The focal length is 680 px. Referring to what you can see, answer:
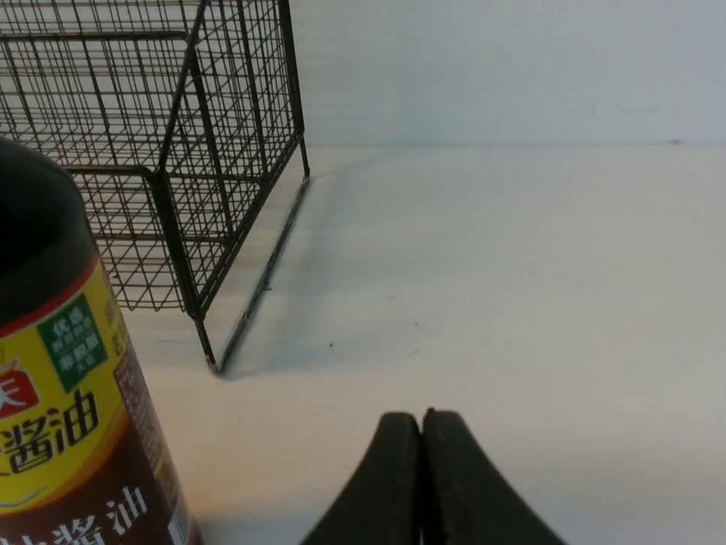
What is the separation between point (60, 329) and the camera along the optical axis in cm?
16.3

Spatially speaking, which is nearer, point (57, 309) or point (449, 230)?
point (57, 309)

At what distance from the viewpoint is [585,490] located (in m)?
0.270

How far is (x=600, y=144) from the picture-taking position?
0.535 metres

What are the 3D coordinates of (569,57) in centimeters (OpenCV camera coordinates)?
(15.2, -15.9, 50.4)

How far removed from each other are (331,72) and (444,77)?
3.46 inches

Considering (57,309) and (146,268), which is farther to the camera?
(146,268)

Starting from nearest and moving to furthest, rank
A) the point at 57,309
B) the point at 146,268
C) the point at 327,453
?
the point at 57,309 → the point at 327,453 → the point at 146,268

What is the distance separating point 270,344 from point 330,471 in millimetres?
91

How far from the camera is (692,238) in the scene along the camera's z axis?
16.29 inches

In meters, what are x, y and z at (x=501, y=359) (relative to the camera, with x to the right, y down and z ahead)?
(0.069, 0.043, 0.336)

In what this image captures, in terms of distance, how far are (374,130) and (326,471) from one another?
0.339 m

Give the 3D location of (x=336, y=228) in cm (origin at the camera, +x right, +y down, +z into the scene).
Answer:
(-1.8, -2.9, 45.0)

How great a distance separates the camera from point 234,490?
28.3 centimetres

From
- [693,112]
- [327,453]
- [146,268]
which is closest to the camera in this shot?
[327,453]

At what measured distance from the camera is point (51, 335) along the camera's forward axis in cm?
16.2

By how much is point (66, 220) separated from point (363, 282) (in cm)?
24.8

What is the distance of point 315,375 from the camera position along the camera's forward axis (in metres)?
0.336

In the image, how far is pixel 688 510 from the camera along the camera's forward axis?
0.852 ft

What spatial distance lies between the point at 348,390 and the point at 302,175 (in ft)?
0.756

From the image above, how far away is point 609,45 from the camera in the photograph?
49.3cm

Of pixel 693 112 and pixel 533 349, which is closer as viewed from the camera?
pixel 533 349

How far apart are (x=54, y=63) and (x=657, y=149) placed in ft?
1.547
